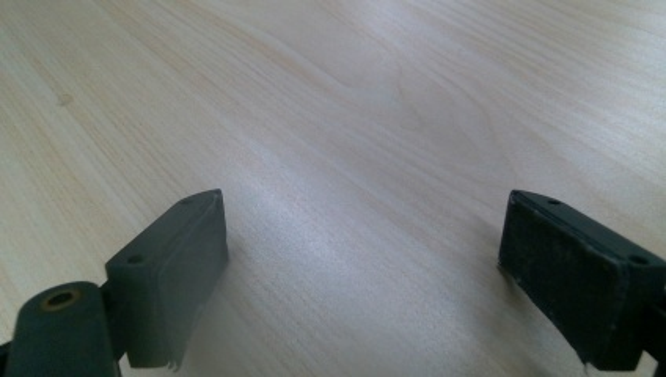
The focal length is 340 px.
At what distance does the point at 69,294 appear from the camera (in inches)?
2.29

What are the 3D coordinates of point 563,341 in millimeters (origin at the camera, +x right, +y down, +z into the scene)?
(62, 41, 90)

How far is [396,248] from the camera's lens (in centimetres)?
10.4

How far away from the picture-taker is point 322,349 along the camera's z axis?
0.090 m

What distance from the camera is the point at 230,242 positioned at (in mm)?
105

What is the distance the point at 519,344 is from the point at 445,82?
9.6 cm

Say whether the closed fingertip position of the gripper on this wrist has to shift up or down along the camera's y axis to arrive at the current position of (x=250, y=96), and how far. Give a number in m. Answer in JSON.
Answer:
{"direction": "up", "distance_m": 0.042}

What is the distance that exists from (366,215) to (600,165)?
0.083 meters

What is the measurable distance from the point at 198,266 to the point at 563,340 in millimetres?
95

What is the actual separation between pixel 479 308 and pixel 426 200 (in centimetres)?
3.5

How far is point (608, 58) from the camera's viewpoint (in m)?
0.142

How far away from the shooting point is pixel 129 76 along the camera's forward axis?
140 millimetres

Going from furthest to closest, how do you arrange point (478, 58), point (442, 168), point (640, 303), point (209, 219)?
1. point (478, 58)
2. point (442, 168)
3. point (209, 219)
4. point (640, 303)

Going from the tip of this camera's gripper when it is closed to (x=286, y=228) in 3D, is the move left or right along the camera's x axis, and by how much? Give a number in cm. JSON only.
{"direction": "left", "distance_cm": 2.3}

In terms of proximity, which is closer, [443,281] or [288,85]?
[443,281]

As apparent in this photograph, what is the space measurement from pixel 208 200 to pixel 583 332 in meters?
0.084

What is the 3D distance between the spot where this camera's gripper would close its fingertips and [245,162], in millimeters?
42

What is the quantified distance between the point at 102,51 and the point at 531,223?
0.574ft

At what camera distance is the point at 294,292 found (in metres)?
0.098

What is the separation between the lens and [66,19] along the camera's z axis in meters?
0.159

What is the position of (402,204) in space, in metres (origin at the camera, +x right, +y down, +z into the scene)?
(0.023, 0.005, 0.110)

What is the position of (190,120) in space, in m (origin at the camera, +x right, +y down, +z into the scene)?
(-0.053, -0.026, 0.129)

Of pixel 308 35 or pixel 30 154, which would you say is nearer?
pixel 30 154

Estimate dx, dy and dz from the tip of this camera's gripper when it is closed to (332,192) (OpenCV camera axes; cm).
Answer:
(-0.9, -0.5, 0.1)

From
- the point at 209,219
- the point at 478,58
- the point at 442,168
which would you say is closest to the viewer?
the point at 209,219

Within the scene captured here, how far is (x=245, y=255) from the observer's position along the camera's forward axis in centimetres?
10.3

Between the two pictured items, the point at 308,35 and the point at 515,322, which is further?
the point at 308,35
